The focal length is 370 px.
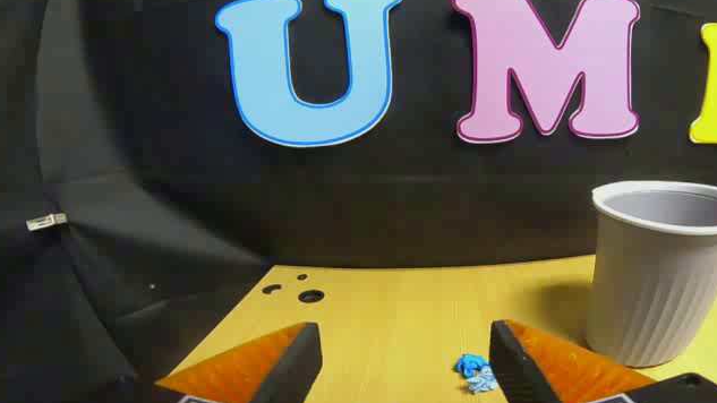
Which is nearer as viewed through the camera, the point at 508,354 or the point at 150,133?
the point at 508,354

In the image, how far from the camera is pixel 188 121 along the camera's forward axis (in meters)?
0.69

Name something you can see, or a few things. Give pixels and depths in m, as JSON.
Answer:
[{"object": "bin", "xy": [665, 271], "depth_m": 0.289}, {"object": "desk", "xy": [407, 305], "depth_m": 0.667}]

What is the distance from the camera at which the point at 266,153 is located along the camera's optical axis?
0.70m

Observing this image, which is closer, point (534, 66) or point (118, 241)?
point (534, 66)

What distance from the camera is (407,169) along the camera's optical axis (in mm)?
674

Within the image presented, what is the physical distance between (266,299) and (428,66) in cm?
61.9

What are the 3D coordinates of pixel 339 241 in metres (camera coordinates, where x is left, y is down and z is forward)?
(0.043, 0.099, 0.778)

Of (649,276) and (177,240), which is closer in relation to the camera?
(649,276)

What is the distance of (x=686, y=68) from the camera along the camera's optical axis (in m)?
0.48

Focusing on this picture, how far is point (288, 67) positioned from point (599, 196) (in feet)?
1.92

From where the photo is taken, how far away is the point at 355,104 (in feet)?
2.05

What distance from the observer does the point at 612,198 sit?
1.528ft

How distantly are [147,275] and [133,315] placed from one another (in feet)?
0.41

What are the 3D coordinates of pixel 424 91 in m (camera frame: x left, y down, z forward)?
(-0.115, -0.222, 0.607)

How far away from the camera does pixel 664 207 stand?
46.1cm

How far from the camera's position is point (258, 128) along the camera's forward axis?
26.20 inches

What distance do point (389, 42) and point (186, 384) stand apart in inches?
24.52
